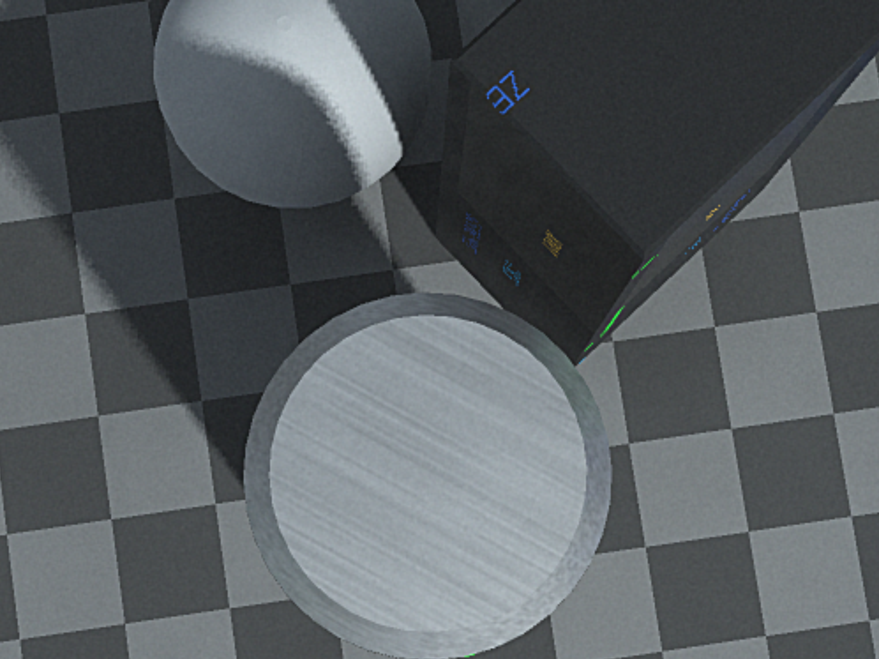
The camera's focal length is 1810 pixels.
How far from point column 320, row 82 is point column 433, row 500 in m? 0.118
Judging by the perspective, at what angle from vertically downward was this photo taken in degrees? 9
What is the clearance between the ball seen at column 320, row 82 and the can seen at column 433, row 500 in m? 0.040
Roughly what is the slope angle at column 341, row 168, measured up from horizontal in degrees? 66
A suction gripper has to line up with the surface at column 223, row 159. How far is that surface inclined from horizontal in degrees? 66
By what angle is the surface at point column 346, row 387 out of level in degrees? 0
